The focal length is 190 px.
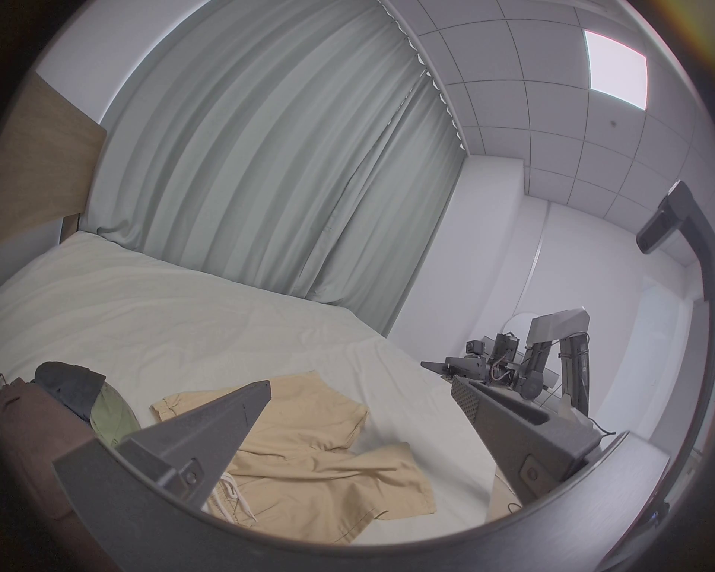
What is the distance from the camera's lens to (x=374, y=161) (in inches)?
51.03

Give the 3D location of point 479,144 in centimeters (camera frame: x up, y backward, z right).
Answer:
(185.5, -190.5, 159.0)

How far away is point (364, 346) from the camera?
108.0 cm

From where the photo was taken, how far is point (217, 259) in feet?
3.142

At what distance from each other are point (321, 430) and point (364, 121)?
1.710 metres

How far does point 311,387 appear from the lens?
51.5 centimetres

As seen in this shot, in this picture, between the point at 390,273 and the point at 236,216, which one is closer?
the point at 236,216

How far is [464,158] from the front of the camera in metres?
2.201

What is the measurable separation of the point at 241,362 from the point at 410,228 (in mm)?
1902

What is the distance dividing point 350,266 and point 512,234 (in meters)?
2.344

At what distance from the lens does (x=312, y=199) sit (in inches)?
47.29

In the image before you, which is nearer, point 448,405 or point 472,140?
point 448,405

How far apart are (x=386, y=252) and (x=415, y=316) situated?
2.952 feet

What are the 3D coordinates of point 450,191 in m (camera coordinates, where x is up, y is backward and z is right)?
(1.237, -2.206, 1.206)

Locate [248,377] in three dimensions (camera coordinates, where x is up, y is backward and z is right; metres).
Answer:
(-0.238, -0.434, -0.284)

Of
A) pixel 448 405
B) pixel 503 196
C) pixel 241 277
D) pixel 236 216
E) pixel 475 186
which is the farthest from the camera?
pixel 475 186

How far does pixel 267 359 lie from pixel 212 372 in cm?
18.8

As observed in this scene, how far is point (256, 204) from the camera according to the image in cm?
97.2

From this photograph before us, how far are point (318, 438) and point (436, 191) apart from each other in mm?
2398

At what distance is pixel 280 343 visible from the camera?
68.1 centimetres

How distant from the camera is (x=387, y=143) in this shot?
1339 millimetres

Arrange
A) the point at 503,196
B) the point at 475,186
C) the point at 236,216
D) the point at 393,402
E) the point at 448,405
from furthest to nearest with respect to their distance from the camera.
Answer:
the point at 475,186 → the point at 503,196 → the point at 236,216 → the point at 448,405 → the point at 393,402
